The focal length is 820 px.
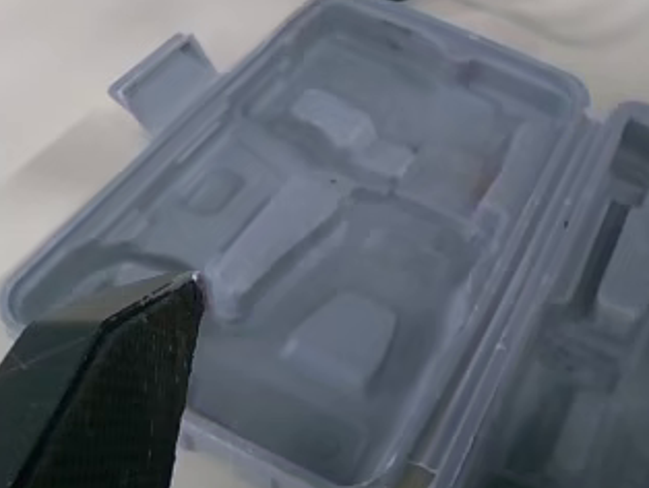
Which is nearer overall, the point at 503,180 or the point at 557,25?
the point at 503,180

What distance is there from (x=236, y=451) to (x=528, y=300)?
9.8cm

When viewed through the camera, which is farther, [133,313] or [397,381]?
[397,381]

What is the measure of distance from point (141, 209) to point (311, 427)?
91 mm

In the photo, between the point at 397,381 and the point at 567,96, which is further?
the point at 567,96

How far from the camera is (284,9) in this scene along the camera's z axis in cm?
35.8

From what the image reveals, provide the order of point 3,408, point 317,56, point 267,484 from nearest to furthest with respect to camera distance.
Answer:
point 3,408
point 267,484
point 317,56

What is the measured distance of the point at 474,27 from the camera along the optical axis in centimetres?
36.3

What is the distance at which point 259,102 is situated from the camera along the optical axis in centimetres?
30.6

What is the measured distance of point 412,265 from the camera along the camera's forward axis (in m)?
0.266

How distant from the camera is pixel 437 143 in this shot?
0.305 m

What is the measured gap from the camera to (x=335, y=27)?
0.341 meters

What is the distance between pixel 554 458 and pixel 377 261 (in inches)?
3.29

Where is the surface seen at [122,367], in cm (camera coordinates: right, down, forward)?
(-1.9, 1.1, 7.9)

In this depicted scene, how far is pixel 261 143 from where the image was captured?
0.959ft

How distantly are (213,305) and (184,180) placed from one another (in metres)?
0.052

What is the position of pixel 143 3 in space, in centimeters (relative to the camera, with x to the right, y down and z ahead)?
(-7.6, -10.2, 35.2)

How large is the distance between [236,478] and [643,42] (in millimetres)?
284

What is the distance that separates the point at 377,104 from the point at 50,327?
252 millimetres

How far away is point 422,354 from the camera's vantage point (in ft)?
0.792

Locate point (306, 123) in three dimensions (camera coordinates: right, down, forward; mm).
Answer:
(-6, -44, 295)

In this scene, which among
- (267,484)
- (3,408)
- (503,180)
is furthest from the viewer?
(503,180)

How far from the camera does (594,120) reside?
0.995 feet
